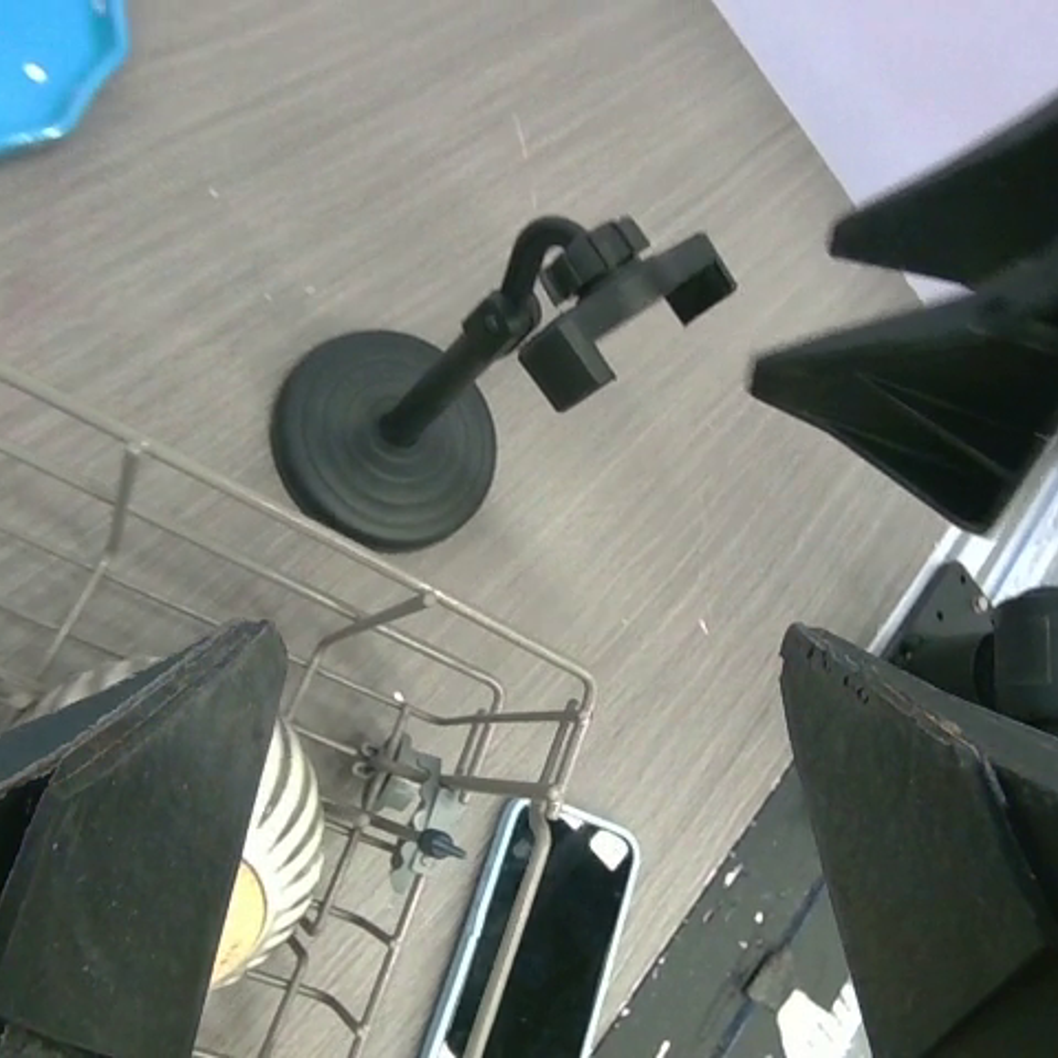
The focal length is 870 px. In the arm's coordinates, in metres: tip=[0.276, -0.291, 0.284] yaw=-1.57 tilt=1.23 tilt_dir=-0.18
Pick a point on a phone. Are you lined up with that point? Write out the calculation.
Phone: at (549, 1012)
Spot straight below the gripper: (263, 744)
Error right in the picture ~ 0.137 m
Error up in the picture ~ -0.118 m
Picture right, in the arm's axes = (cos(yaw), sin(yaw)) = (cos(-1.57), sin(-1.57)) = (0.001, -1.000)
Picture up, in the arm's axes = (-sin(yaw), cos(yaw)) = (1.000, 0.001)
Move = error right * picture right + error up * picture up = 0.137 * (0.001, -1.000) + (-0.118) * (1.000, 0.001) = (-0.118, -0.137) m
Target = tip + move = (0.276, -0.291) + (-0.118, -0.137) = (0.158, -0.428) m
Distance to move = sqrt((-0.118)**2 + (-0.137)**2) = 0.181 m
Lined up (within 0.02 m)? 0.181 >= 0.02, so no
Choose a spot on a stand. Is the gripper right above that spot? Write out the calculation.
Stand: at (382, 419)
Spot straight below the gripper: (263, 744)
Error right in the picture ~ 0.036 m
Error up in the picture ~ 0.148 m
Picture right, in the arm's axes = (cos(yaw), sin(yaw)) = (cos(-1.57), sin(-1.57)) = (0.001, -1.000)
Picture up, in the arm's axes = (-sin(yaw), cos(yaw)) = (1.000, 0.001)
Move = error right * picture right + error up * picture up = 0.036 * (0.001, -1.000) + 0.148 * (1.000, 0.001) = (0.148, -0.036) m
Target = tip + move = (0.276, -0.291) + (0.148, -0.036) = (0.424, -0.327) m
Distance to move = sqrt(0.148**2 + (-0.036)**2) = 0.152 m
Lined up (within 0.02 m)? 0.152 >= 0.02, so no
